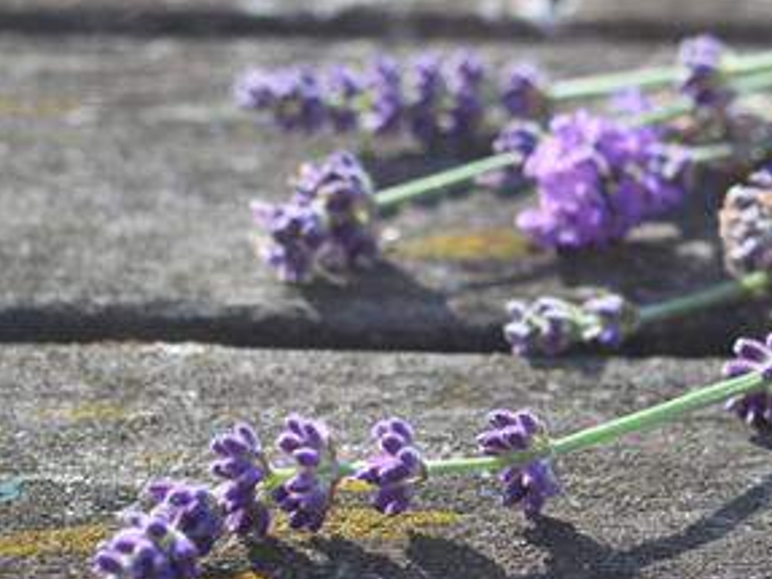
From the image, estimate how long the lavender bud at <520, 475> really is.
0.5 inches
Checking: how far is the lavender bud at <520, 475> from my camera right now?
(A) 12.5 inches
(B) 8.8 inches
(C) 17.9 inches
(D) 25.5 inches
(A) 12.5 inches
